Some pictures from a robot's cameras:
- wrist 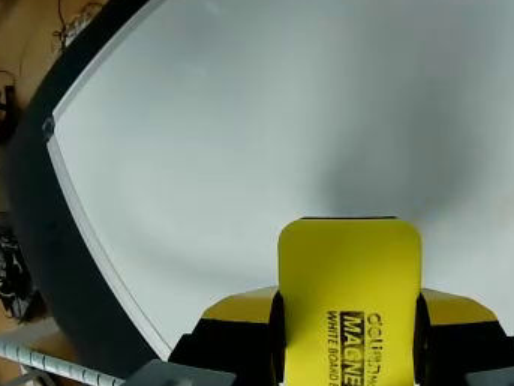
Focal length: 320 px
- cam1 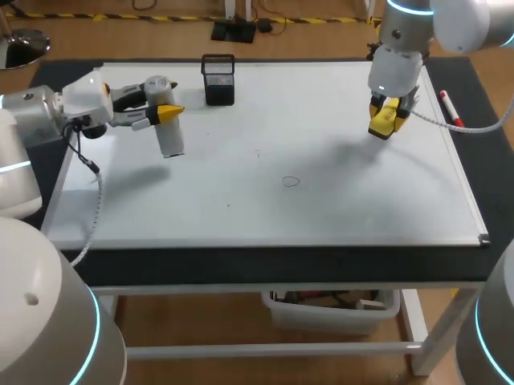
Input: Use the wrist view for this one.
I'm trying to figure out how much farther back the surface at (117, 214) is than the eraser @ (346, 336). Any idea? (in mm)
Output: About 144 mm.
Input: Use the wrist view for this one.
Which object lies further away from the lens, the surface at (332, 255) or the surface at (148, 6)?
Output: The farther one is the surface at (148, 6).
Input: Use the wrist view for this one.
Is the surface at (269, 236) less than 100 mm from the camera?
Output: no
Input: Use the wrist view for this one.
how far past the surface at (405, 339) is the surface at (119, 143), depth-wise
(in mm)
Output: That's about 150 mm.
